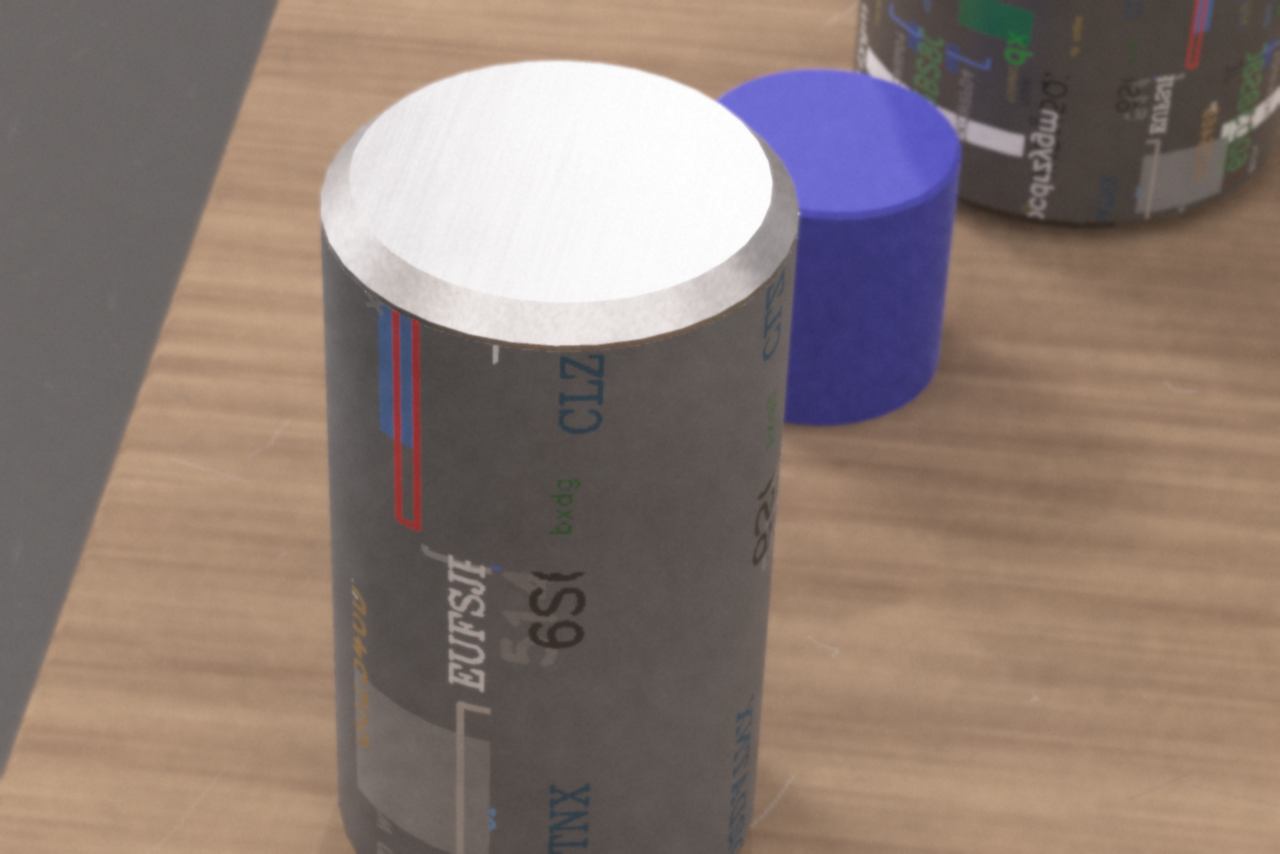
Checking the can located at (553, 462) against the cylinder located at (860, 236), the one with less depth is the can.
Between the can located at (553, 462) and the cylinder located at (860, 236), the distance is 152 millimeters.
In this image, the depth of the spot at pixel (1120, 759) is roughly 558 millimeters.
